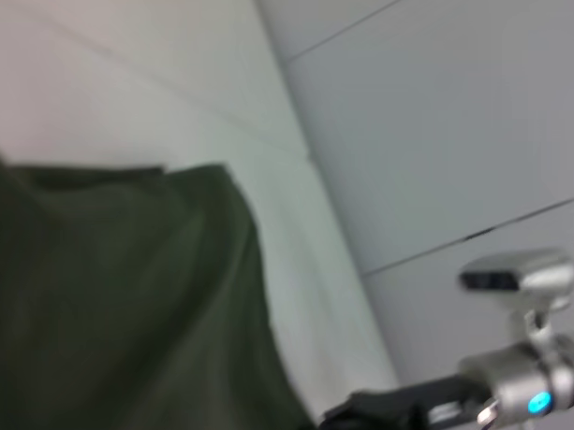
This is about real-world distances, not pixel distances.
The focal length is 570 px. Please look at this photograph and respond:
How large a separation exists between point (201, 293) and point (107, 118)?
18.0 cm

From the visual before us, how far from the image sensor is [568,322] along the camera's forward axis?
0.749m

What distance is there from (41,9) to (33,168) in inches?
5.87

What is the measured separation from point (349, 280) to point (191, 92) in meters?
0.362

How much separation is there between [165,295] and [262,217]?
1.061ft

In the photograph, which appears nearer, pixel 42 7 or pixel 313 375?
pixel 42 7

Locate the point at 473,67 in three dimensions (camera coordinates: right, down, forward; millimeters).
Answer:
(263, -209, 816)

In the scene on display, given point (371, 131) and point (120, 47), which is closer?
point (120, 47)

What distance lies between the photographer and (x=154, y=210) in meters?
0.317

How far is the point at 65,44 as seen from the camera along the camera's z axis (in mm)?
418

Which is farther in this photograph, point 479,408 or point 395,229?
point 395,229

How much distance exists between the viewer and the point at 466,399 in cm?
43.0

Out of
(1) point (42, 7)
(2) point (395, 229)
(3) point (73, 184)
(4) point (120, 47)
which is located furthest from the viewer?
(2) point (395, 229)

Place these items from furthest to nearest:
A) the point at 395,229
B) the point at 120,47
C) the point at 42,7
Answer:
the point at 395,229, the point at 120,47, the point at 42,7

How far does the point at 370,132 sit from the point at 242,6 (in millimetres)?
279

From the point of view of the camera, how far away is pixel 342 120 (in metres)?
0.891

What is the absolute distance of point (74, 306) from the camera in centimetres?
24.6

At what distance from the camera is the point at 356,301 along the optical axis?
2.587ft

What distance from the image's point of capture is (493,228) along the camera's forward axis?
0.793 meters

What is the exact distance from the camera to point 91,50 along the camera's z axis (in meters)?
0.447

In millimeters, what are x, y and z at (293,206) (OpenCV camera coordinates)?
(8, -11, 715)

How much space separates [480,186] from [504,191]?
0.101 ft

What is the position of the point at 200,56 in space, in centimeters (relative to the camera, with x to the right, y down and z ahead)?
(-9.7, -18.0, 64.8)
